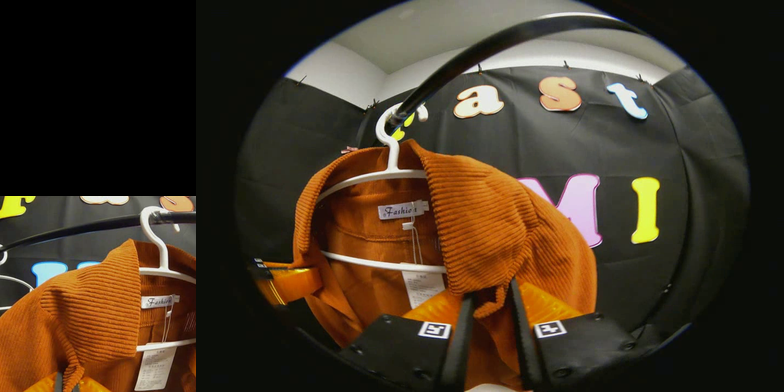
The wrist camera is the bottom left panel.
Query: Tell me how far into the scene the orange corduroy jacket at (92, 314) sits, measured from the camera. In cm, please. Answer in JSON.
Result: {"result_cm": 11.8}
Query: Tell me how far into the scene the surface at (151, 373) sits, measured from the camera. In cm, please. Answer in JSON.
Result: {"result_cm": 20.9}
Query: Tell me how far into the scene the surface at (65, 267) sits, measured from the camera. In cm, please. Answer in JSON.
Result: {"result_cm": 72.4}
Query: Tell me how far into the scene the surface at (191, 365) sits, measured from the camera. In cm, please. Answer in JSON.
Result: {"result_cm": 19.6}
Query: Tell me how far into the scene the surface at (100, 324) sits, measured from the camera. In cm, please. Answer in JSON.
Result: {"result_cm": 11.7}
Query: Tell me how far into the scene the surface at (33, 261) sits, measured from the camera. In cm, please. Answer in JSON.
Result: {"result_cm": 72.0}
